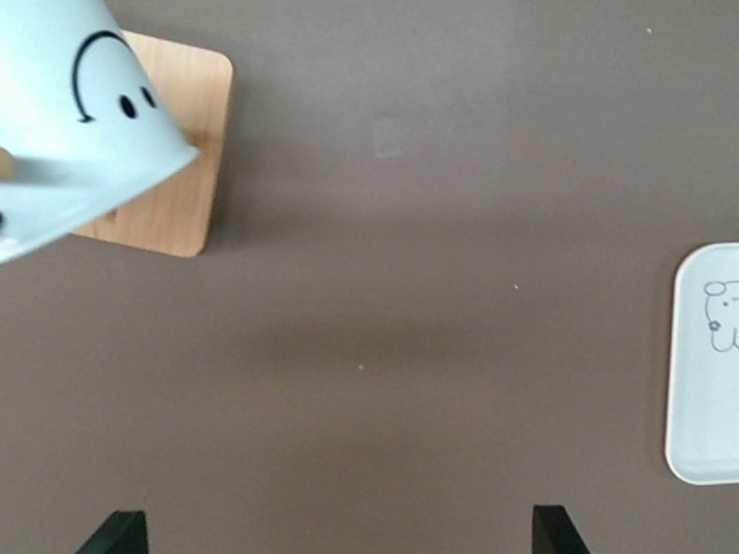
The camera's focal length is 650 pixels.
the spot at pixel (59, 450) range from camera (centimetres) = 56
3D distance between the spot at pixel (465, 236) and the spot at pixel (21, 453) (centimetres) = 42
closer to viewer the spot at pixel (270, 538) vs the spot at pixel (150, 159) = spot at pixel (150, 159)
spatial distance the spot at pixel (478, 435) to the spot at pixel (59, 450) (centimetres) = 36
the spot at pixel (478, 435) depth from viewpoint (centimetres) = 56
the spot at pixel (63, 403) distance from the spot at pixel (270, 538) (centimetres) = 21
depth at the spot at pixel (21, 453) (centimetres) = 56
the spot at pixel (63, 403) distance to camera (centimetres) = 55
